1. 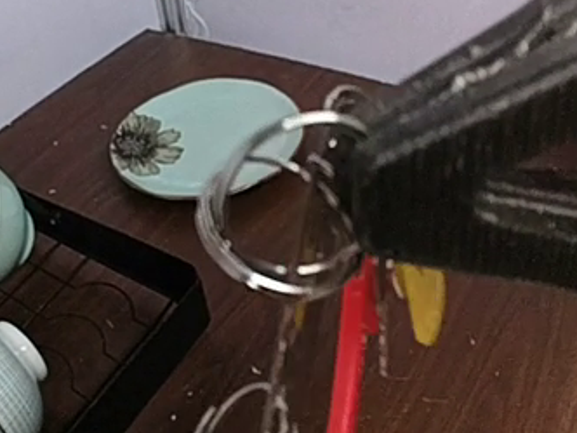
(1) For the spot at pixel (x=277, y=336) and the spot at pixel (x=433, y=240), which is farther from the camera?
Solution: The spot at pixel (x=277, y=336)
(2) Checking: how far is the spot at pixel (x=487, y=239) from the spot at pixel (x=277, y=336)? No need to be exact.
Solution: Approximately 36 cm
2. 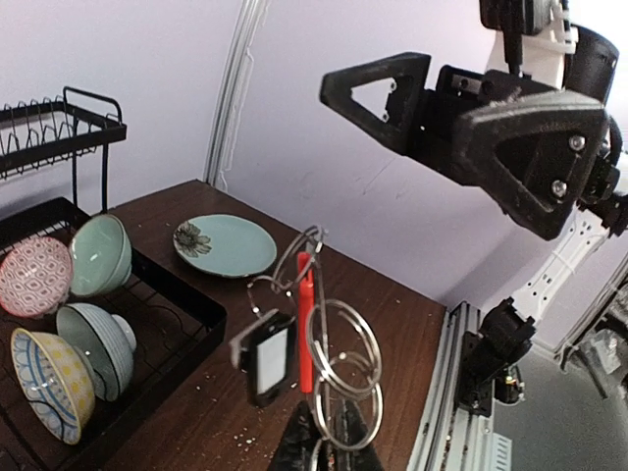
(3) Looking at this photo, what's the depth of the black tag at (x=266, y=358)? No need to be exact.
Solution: Approximately 11 cm
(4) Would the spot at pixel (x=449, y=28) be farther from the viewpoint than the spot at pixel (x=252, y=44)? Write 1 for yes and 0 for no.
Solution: 0
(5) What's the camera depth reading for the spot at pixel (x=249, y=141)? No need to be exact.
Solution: Approximately 80 cm
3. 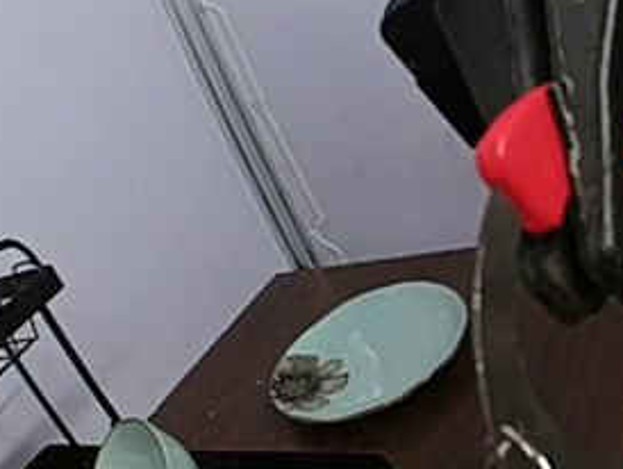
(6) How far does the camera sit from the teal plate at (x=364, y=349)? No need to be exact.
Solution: Approximately 72 cm
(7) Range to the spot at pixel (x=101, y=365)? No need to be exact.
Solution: Approximately 79 cm
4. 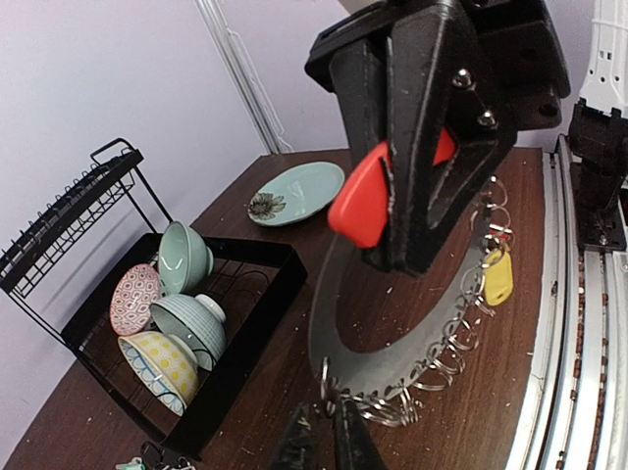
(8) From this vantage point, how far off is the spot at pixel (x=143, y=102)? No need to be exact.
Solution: Approximately 59 cm
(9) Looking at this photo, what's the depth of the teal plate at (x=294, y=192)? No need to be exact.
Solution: Approximately 64 cm
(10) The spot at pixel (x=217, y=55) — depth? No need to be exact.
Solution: Approximately 72 cm
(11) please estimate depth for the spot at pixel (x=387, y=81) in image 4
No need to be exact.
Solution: Approximately 10 cm
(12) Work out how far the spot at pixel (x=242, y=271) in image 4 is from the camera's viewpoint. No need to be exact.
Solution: Approximately 49 cm
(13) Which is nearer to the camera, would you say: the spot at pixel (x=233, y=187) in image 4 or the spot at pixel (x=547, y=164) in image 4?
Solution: The spot at pixel (x=547, y=164) in image 4
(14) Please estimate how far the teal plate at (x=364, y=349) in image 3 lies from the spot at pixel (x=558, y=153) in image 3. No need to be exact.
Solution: Approximately 62 cm
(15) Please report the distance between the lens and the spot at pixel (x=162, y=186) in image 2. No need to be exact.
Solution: Approximately 73 cm
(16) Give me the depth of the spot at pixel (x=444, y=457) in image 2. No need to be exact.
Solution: Approximately 36 cm
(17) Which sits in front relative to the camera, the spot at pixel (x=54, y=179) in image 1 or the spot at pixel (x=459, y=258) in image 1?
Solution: The spot at pixel (x=459, y=258) in image 1
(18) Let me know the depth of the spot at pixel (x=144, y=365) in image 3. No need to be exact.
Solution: Approximately 83 cm
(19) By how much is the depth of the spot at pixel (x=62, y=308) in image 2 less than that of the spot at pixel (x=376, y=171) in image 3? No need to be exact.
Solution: 65 cm
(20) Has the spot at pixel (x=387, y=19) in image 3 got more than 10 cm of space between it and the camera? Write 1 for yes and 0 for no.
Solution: 1
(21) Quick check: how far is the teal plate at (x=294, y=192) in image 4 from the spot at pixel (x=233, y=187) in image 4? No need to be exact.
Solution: Approximately 23 cm
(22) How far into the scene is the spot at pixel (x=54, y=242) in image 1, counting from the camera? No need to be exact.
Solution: Approximately 48 cm
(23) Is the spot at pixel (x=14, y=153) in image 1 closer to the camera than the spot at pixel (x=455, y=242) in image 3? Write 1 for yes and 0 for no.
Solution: 1
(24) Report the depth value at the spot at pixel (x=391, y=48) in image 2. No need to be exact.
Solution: Approximately 58 cm
